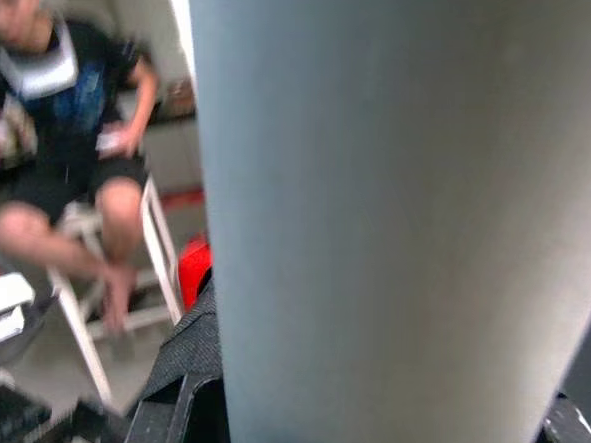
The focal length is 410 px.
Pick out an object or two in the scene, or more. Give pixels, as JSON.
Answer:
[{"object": "seated person", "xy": [65, 146]}]

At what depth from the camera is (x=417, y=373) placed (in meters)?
0.049

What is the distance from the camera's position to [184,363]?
0.067 meters

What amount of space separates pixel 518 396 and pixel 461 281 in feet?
0.077

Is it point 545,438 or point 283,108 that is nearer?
point 283,108

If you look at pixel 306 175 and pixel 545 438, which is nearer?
pixel 306 175

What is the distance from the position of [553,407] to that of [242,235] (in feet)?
0.183

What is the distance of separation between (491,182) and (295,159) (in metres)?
0.019

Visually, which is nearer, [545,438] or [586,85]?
[586,85]

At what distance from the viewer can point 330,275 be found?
45 mm

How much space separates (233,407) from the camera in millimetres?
62

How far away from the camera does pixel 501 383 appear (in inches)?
2.01

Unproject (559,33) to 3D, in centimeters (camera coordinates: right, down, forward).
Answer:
(2.2, -1.6, 3.3)

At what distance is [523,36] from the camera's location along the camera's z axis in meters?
0.033

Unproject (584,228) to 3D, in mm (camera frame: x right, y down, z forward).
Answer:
(30, 1, 42)

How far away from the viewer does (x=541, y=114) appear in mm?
36

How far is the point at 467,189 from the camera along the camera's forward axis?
0.125ft
